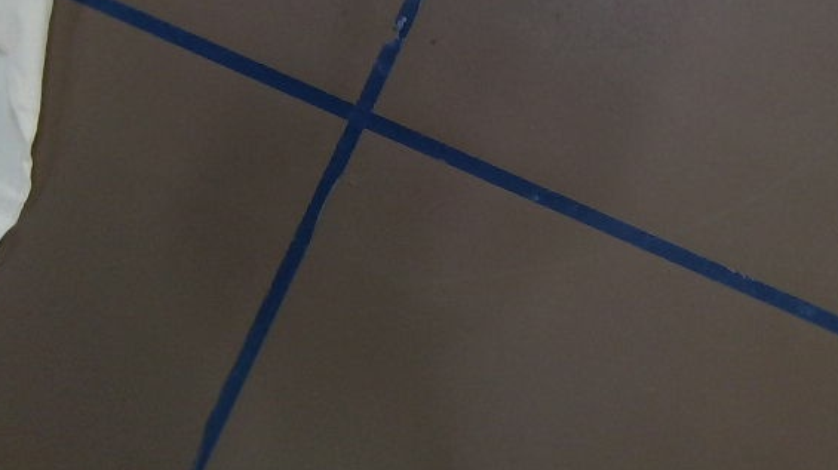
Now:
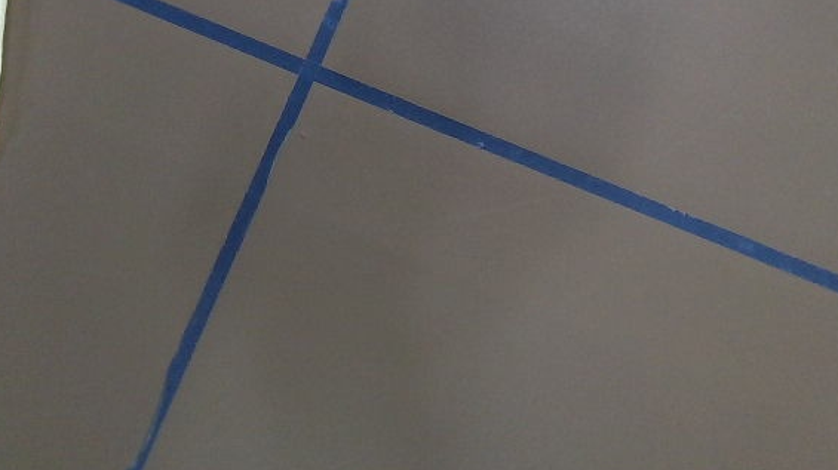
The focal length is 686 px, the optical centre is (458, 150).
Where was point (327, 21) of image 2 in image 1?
[379, 66]
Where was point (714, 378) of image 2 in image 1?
[771, 448]
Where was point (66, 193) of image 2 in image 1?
[105, 238]
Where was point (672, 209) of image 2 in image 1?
[732, 271]
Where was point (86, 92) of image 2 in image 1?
[128, 134]
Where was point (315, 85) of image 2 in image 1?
[365, 132]
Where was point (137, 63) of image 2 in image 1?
[181, 104]
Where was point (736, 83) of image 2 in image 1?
[801, 142]
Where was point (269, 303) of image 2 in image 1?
[312, 358]
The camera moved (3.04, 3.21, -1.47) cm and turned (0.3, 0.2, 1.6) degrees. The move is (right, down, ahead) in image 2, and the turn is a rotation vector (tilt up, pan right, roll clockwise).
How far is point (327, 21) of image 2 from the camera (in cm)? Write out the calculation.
In image 1: (379, 66)
Lens distortion: small
Corrected for the turn = (379, 66) rotated by (-0.3, -0.2, -1.6) degrees = (374, 72)
Disparity in y = 72 - 21 = 51 px
Pixels from centre = 72 - 150 = -78 px
Depth = (focal length · move down - pixels from centre · move ahead) / disparity = (686 · 3.21 - (-78) · (-1.47)) / 51 = (2202.06 - 114.66) / 51 = 2087.4 / 51 = 40.9 cm
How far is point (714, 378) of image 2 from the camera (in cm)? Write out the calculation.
In image 1: (771, 448)
Lens distortion: small
Corrected for the turn = (771, 448) rotated by (-0.3, -0.2, -1.6) degrees = (777, 443)
Disparity in y = 443 - 378 = 65 px
Pixels from centre = 443 - 150 = 293 px
Depth = (focal length · move down - pixels from centre · move ahead) / disparity = (686 · 3.21 - 293 · (-1.47)) / 65 = (2202.06 - (-430.71)) / 65 = 2632.77 / 65 = 40.5 cm
